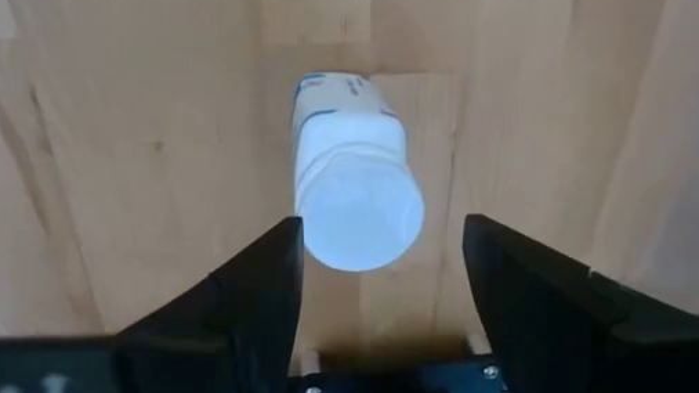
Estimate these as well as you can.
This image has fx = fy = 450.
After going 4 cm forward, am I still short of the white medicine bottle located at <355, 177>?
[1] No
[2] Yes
1

